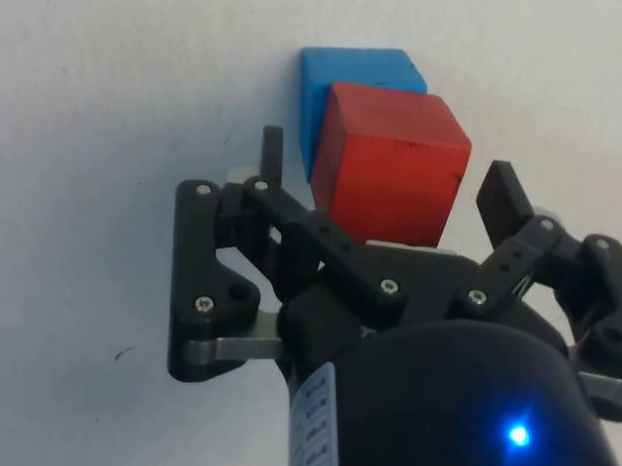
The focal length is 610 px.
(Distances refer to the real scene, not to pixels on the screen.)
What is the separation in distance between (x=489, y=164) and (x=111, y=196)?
20.9 centimetres

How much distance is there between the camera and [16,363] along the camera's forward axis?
0.40m

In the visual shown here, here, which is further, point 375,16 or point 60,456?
point 60,456

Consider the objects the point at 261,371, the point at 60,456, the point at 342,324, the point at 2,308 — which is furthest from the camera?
the point at 60,456

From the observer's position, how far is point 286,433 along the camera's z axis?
46.5cm

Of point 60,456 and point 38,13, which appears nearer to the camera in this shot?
point 38,13

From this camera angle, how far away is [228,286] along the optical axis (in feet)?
0.48

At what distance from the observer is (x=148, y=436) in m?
0.45

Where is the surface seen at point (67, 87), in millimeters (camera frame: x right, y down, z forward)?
(-117, -70, 299)

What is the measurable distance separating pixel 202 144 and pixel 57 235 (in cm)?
10.0

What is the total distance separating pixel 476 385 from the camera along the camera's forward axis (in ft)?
0.36

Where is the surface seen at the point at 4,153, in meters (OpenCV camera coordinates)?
(-0.155, -0.040, 0.316)

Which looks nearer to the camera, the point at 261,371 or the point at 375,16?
the point at 375,16

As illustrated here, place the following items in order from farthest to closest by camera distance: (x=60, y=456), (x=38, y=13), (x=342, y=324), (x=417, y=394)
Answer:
(x=60, y=456) > (x=38, y=13) > (x=342, y=324) > (x=417, y=394)

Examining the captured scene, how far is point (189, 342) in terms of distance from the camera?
142 millimetres

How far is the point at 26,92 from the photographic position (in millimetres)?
299

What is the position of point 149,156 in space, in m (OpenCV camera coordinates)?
(-0.085, -0.040, 0.324)

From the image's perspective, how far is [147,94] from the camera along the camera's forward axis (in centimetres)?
30.5

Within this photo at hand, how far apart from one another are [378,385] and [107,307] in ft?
0.99

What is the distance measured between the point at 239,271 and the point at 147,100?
0.407 feet

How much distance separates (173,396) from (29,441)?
0.11 metres

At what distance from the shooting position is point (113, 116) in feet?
1.02

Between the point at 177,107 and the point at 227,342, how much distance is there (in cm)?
19.3
